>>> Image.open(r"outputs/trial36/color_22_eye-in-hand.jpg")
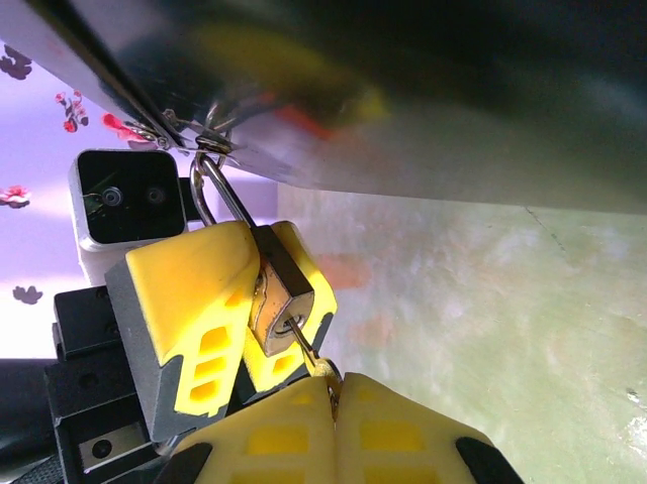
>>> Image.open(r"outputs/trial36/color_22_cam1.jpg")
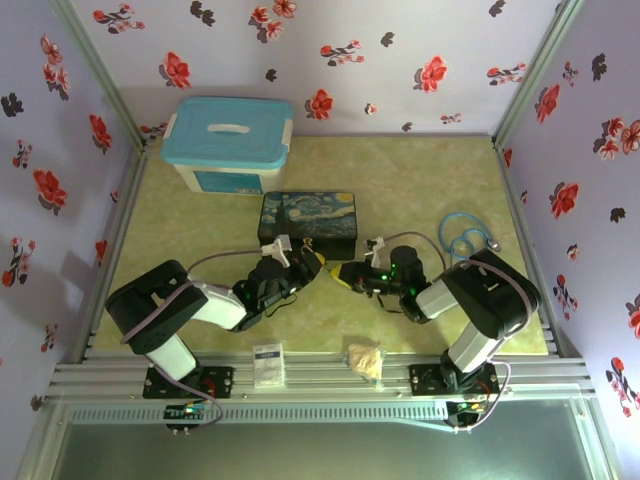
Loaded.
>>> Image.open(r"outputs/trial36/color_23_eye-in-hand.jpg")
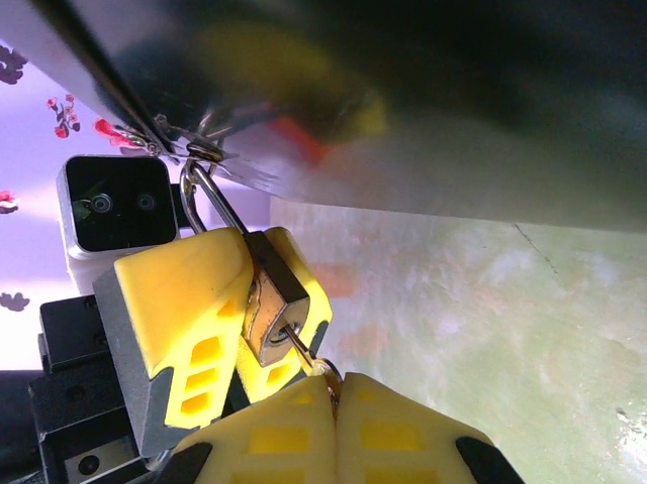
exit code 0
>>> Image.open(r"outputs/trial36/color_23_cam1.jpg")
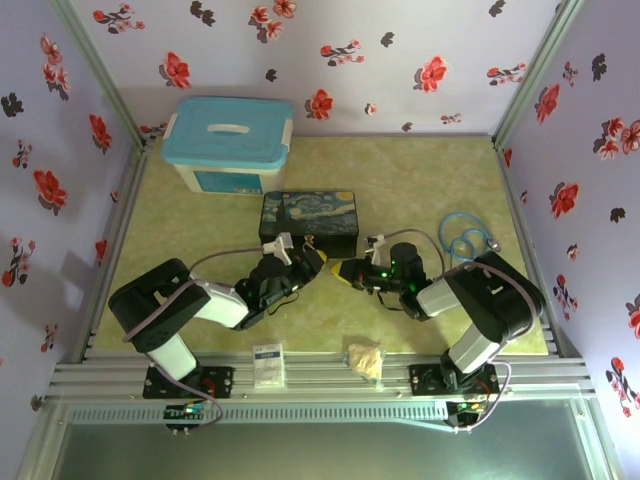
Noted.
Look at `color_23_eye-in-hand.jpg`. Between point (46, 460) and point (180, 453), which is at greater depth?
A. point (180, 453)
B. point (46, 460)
B.
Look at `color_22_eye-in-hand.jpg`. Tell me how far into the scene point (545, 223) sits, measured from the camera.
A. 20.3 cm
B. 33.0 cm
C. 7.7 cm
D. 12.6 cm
D.
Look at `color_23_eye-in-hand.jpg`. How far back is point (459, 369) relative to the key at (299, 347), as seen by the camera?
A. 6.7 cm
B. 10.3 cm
A.
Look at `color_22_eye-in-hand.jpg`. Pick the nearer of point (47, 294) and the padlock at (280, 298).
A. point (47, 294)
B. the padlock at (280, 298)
B.
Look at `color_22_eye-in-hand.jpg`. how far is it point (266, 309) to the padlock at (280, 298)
0.7 cm
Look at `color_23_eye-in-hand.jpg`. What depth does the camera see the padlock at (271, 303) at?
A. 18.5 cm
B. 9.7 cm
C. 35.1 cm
B.
